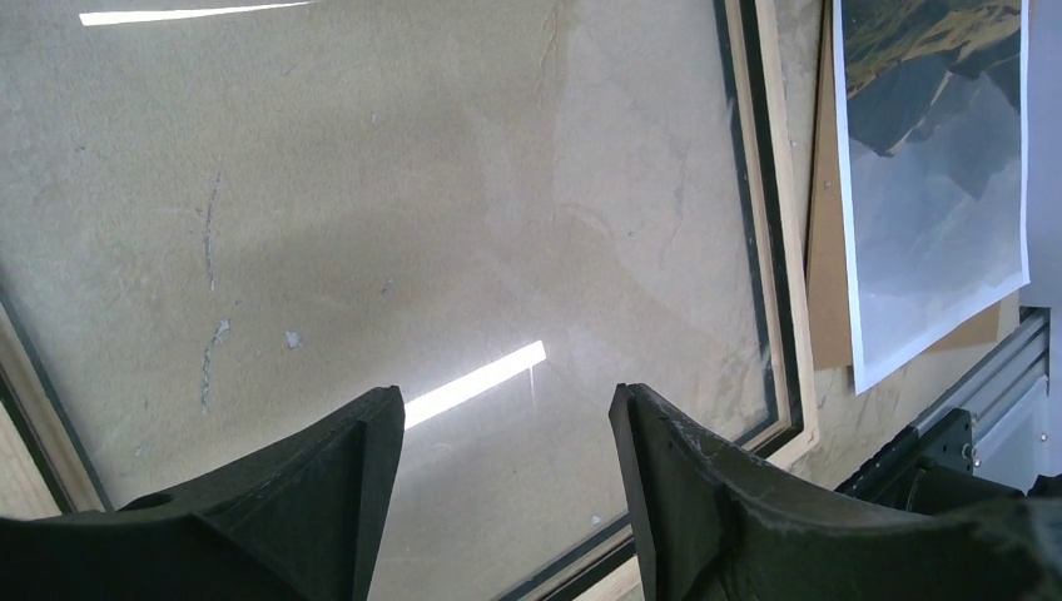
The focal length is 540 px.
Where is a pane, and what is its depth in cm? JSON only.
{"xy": [348, 197], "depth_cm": 18.5}
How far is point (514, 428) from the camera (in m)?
0.230
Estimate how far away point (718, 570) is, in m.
0.077
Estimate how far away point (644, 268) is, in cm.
26.0
